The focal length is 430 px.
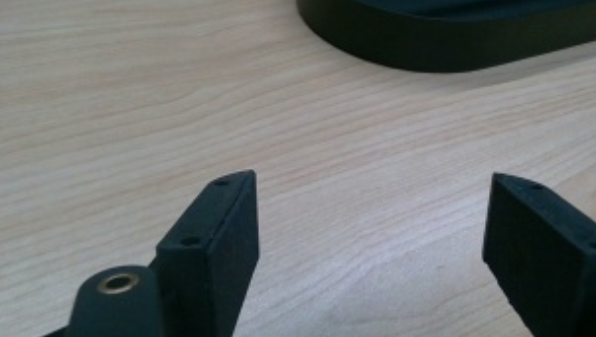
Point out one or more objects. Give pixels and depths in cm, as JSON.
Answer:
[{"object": "black tray", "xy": [464, 40], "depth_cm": 21.4}]

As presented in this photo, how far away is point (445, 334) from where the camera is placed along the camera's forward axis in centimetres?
13.2

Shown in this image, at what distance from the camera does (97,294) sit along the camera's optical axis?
0.066 metres

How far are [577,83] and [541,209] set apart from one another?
187mm

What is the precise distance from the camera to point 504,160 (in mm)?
183

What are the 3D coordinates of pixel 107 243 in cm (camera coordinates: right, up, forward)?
(-6.7, -2.7, 15.5)

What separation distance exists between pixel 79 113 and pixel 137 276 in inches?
6.17

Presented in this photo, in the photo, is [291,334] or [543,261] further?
[291,334]

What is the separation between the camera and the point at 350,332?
133 millimetres

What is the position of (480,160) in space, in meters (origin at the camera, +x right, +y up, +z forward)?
(0.081, 0.004, 0.183)

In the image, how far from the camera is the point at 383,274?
5.76 inches

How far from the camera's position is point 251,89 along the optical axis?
0.215m

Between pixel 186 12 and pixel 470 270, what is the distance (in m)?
0.215

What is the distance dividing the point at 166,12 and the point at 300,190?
157 millimetres

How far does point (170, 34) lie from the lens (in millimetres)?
247

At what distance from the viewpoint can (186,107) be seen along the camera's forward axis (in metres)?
0.205

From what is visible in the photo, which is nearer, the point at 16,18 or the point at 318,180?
the point at 318,180
